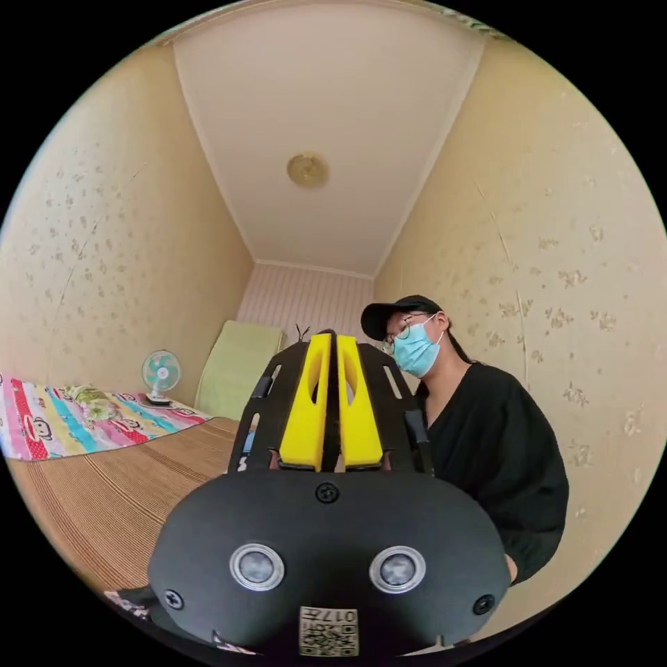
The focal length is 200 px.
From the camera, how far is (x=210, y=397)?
2300 millimetres

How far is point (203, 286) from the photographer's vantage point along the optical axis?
2.093 metres

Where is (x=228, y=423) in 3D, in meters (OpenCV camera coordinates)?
(-0.989, 0.757, 1.505)

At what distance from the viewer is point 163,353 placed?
1348mm

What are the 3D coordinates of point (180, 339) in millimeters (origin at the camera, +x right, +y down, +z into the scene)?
(-1849, 5, 1868)

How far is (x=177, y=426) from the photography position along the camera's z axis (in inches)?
42.22

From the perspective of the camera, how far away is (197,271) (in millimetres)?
1933

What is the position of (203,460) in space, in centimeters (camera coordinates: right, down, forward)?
(-76.9, 69.6, 83.3)

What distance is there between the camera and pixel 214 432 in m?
1.246

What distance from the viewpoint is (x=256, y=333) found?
2796mm

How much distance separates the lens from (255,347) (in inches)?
107.19

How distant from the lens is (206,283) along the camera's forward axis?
2.146 meters

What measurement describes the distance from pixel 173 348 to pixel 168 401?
0.660m
